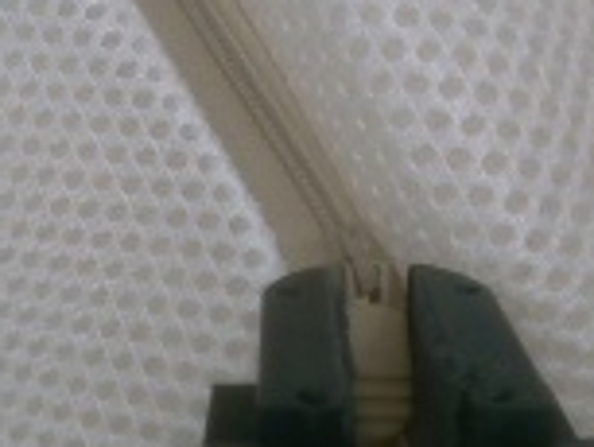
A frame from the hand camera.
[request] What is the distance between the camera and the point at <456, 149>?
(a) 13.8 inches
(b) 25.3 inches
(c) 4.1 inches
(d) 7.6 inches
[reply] (c)
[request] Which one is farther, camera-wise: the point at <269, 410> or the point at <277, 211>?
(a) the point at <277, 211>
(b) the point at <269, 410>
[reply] (a)
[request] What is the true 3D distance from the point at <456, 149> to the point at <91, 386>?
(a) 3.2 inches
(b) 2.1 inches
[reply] (b)
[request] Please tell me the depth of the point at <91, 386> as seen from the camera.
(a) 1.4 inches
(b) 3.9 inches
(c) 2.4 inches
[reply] (b)
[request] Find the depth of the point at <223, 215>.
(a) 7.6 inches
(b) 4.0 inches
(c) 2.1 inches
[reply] (b)
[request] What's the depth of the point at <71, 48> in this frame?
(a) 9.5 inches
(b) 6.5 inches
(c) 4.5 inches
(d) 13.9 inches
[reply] (c)
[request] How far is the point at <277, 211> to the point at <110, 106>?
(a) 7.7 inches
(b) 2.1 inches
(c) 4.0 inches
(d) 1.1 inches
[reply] (d)
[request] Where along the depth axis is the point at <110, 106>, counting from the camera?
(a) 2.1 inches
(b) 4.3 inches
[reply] (b)
